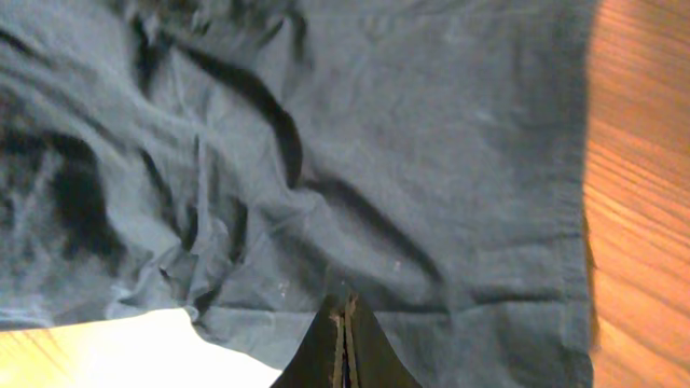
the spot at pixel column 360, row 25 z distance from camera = 24 cm
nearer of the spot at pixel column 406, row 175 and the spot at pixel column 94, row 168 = the spot at pixel column 406, row 175
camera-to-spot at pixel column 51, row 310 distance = 31 cm
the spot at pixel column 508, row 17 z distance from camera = 22 cm
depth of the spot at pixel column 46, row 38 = 29 cm
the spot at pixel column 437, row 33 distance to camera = 23 cm
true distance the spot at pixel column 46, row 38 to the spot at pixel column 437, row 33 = 32 cm
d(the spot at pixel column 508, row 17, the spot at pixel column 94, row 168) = 34 cm
